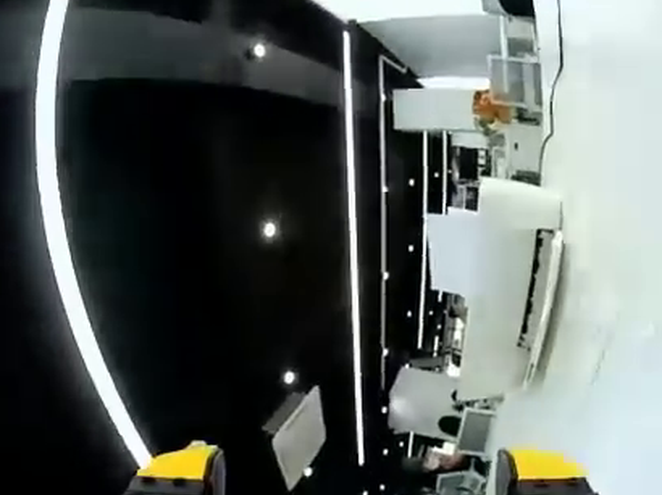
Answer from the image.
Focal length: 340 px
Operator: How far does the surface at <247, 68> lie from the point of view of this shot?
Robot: About 2.66m from the camera.
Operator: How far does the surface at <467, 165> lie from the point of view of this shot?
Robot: About 5.78m from the camera.
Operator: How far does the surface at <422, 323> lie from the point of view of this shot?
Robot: About 7.19m from the camera.
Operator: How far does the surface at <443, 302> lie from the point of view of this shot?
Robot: About 7.04m from the camera.
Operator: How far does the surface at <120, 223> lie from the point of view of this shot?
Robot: About 1.84m from the camera.
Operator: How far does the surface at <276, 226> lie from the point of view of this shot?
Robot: About 3.19m from the camera.
